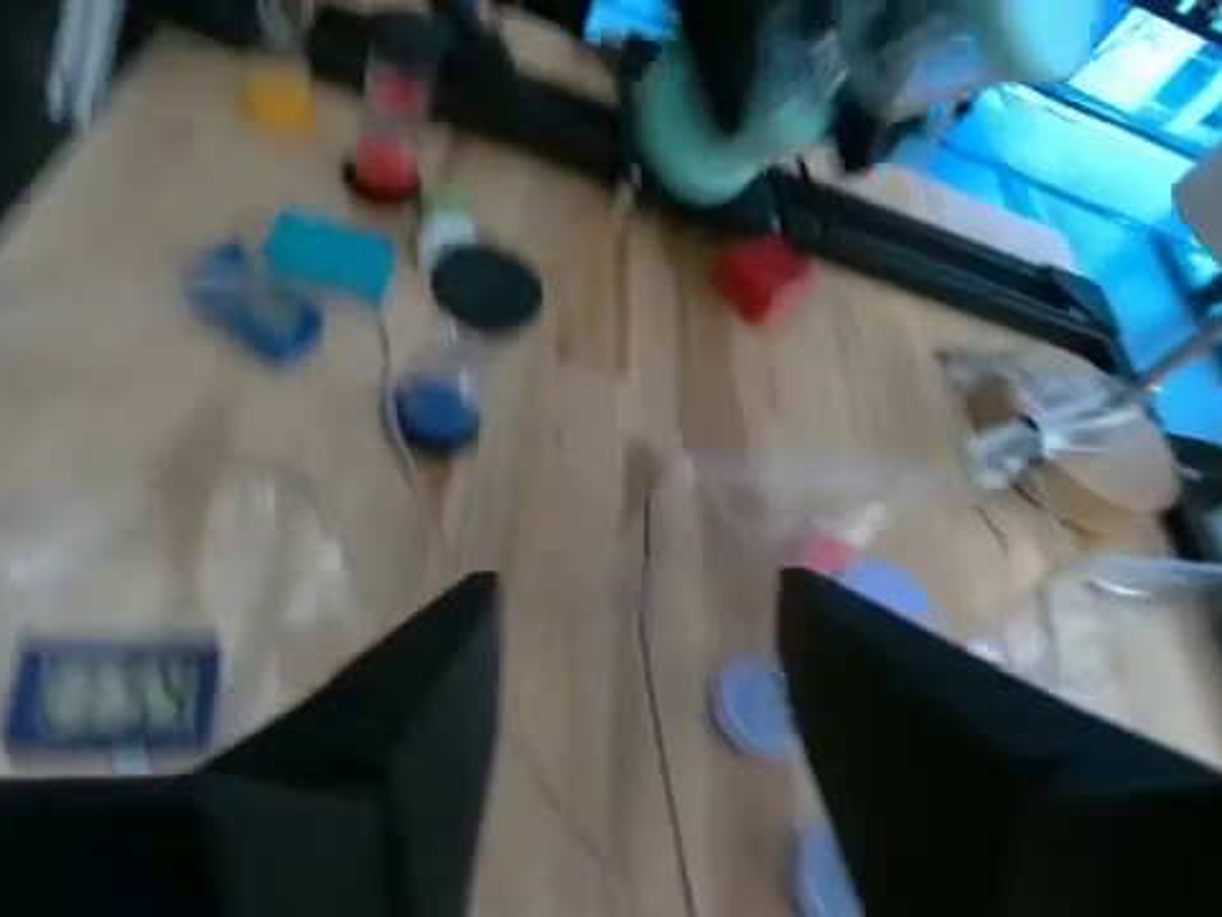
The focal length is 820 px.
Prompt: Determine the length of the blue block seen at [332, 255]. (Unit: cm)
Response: 6.3 cm

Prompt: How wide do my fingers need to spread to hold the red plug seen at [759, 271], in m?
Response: 0.054 m

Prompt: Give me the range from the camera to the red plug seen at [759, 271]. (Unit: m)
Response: 0.533 m

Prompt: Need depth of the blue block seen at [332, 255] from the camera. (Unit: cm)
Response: 42.7 cm

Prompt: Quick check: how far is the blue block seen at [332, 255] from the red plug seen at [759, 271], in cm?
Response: 26.8 cm

